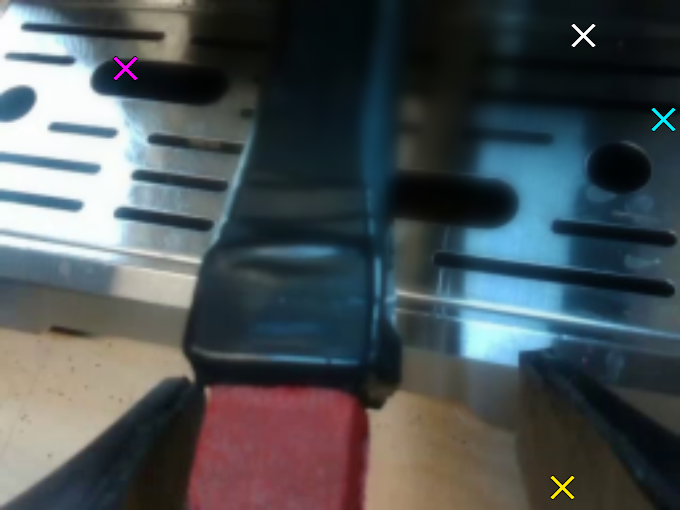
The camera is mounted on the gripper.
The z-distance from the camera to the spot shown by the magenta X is 25.5 cm.
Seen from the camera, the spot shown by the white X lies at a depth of 22.5 cm.
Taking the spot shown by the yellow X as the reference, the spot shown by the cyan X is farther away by 10.6 cm.
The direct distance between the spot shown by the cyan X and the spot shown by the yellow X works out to 14.8 cm.
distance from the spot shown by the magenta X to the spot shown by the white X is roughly 17.0 cm
